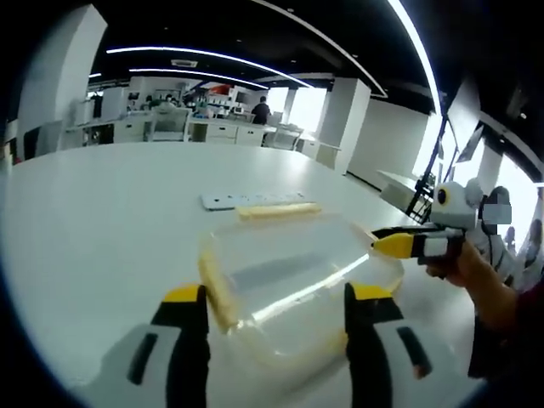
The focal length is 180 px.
farther object (the spot at pixel (212, 138) | the spot at pixel (132, 248)): the spot at pixel (212, 138)
viewer distance to the spot at pixel (393, 253): 18.0 cm
the spot at pixel (296, 66) or the spot at pixel (356, 313) farther away: the spot at pixel (296, 66)
the spot at pixel (225, 324) depth (from camera): 8.3 cm
